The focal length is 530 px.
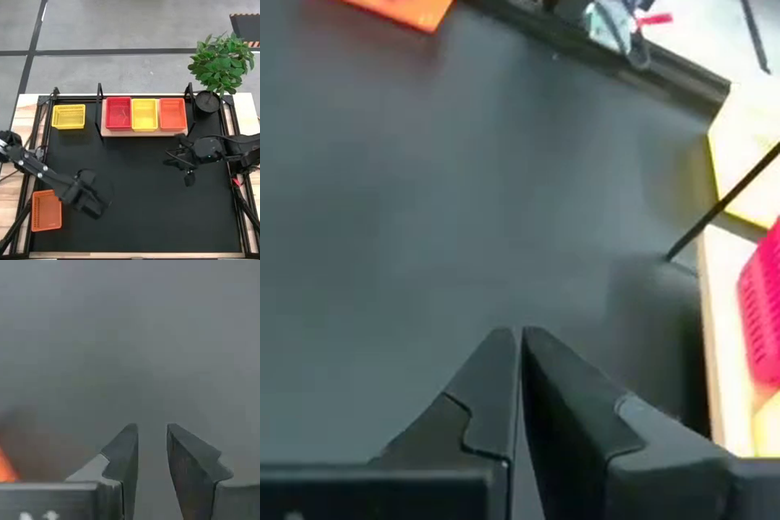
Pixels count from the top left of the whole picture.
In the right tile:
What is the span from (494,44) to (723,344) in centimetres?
37.2

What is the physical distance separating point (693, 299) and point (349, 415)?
281 millimetres

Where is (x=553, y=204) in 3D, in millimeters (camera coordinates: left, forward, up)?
(-26, 429, 45)

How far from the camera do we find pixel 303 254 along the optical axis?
312 millimetres

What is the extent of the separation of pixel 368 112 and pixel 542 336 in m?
0.358

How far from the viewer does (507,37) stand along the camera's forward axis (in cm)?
56.2

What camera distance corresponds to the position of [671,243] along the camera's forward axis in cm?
45.9

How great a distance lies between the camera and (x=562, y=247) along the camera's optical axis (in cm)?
40.4

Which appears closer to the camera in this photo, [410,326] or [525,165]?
[410,326]

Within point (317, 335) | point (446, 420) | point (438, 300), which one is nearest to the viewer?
point (446, 420)

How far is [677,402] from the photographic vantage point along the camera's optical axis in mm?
358

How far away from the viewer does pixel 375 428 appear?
26.8cm

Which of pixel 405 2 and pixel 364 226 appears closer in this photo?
pixel 364 226

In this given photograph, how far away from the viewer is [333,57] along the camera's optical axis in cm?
43.2

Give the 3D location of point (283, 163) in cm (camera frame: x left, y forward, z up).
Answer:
(16.1, 34.6, 6.5)

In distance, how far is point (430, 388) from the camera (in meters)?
0.294

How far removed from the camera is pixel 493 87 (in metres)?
0.496

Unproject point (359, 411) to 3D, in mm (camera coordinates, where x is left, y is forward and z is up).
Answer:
(85, 270, -80)

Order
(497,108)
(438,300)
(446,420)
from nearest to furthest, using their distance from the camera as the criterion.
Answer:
1. (446,420)
2. (438,300)
3. (497,108)

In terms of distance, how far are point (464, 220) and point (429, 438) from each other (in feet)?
1.064

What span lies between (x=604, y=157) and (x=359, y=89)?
226 millimetres

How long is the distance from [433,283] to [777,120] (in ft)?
1.444

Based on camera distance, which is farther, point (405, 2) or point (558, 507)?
point (405, 2)
